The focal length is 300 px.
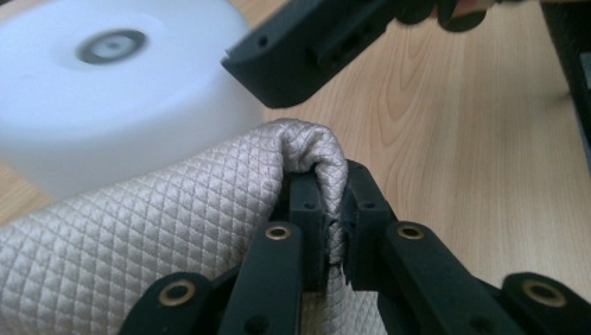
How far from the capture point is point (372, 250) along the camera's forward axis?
7.6 cm

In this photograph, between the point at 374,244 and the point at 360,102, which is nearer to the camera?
the point at 374,244

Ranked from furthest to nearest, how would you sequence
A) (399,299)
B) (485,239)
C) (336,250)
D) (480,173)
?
(480,173) > (485,239) > (336,250) > (399,299)

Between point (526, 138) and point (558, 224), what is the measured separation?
0.07 m

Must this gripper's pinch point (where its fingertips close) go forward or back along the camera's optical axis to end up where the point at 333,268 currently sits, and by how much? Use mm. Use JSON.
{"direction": "back", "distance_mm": 30}

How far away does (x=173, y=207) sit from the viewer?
0.07m

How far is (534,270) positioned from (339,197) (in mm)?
153

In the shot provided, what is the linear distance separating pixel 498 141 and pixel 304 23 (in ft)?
0.72

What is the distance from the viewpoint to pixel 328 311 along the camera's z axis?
3.10 inches

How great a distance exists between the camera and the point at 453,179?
8.09 inches

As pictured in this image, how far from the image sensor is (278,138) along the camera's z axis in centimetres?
8.4

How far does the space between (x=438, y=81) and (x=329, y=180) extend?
0.23m

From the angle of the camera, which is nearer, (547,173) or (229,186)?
(229,186)

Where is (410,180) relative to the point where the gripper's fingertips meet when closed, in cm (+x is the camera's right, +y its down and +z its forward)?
(6.8, 0.3, 9.2)

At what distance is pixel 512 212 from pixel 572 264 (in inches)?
1.50

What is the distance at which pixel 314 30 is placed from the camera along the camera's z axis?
69 millimetres

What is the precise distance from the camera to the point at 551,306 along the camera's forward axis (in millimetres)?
50

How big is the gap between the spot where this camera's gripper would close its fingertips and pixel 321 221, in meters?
0.04

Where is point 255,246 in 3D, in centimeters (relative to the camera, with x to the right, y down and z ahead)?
(-0.8, 1.7, 6.6)

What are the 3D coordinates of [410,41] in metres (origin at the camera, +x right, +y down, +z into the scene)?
(0.119, -0.129, 0.307)

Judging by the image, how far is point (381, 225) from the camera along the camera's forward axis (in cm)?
7.4

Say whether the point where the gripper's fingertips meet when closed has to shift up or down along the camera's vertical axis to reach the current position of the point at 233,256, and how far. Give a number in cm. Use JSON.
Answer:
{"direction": "down", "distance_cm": 1.8}

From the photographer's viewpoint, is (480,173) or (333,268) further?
(480,173)

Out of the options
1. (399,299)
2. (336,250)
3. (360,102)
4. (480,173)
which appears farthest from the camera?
(360,102)

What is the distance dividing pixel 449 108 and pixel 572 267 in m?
0.13

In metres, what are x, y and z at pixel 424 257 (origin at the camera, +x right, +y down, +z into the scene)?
(0.026, 0.018, 0.060)

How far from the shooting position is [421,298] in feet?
0.17
